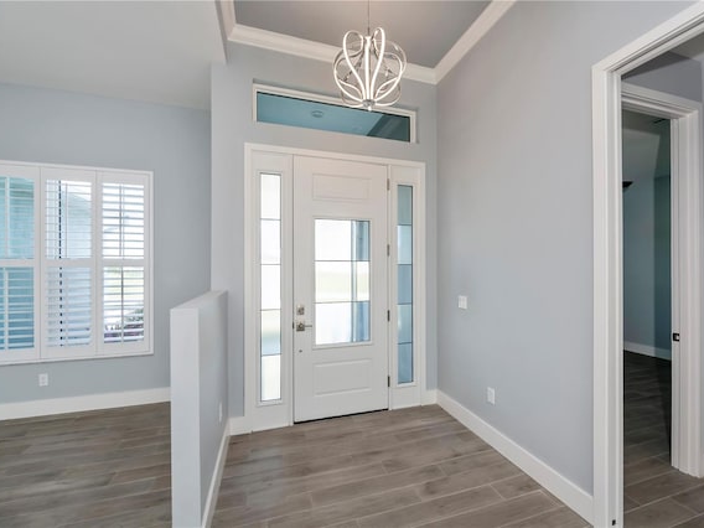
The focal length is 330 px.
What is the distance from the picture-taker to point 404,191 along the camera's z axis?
3.33m

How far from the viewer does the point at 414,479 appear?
218cm

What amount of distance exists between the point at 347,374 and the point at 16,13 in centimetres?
360

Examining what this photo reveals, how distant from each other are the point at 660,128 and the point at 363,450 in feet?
14.8

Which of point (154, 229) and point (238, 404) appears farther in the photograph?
point (154, 229)

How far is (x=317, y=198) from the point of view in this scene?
9.96 feet

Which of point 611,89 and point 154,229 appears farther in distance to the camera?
point 154,229

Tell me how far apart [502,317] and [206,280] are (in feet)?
9.94

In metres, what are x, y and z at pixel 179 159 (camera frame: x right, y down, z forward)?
(-1.86, -1.13, 3.63)

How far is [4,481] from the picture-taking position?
2.23 meters

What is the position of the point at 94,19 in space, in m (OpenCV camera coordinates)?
(-1.76, -1.68, 2.32)

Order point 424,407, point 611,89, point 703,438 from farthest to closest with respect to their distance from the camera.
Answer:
point 424,407 → point 703,438 → point 611,89

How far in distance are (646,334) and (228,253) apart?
641 cm

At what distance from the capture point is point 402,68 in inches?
70.5

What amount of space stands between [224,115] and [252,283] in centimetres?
143

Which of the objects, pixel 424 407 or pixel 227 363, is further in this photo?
pixel 424 407

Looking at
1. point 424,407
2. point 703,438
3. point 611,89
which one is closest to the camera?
point 611,89

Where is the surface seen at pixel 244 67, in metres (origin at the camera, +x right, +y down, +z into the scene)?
(-0.91, -1.68, 2.85)

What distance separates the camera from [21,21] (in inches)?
92.7

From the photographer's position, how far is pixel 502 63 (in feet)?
8.11

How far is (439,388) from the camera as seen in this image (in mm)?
3354

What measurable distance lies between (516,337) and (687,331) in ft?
3.51

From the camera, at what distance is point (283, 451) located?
2535 millimetres
